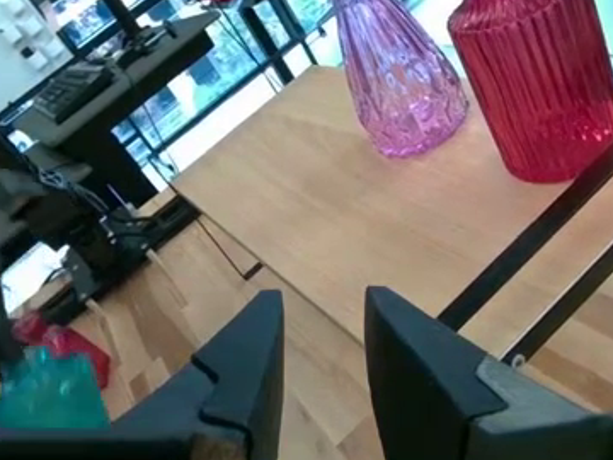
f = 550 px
Measured left/right from the fingertips, the red vase seen at (527, 34) sits 0.09 m right.
Using the gripper's own axes, the move from the fingertips to the pink vase seen at (409, 97) is 0.07 m right, 0.01 m up and 0.25 m forward.
Ignoring sideways offset, the red vase seen at (527, 34) is ahead of the fingertips along the gripper's pointing direction by 0.14 m.
To face the red vase seen at (527, 34) head-on, the arm should shift in its camera frame up.
